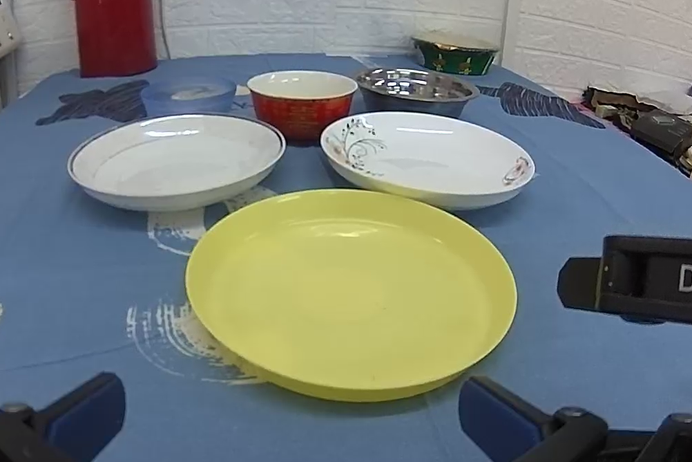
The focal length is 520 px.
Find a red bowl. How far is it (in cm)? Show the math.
Position in the image: (302, 104)
Edge pixels: (253, 106), (351, 106)
Apparent size = 351 − 253 = 98 px
Real size ≈ 9.0 cm
Depth = focal length × real size ÷ apparent size = 520 × 9.0 ÷ 98 = 47.8 cm
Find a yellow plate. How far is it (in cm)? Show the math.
Position in the image: (351, 289)
Edge pixels: (186, 295), (516, 295)
Apparent size = 516 − 186 = 330 px
Real size ≈ 17.6 cm
Depth = focal length × real size ÷ apparent size = 520 × 17.6 ÷ 330 = 27.7 cm
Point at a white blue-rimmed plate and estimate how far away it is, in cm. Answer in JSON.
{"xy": [176, 164], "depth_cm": 42.4}
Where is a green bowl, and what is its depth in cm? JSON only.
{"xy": [454, 52], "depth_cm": 78.4}
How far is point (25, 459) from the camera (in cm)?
7.2
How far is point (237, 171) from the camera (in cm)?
41.1
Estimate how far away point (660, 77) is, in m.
1.00
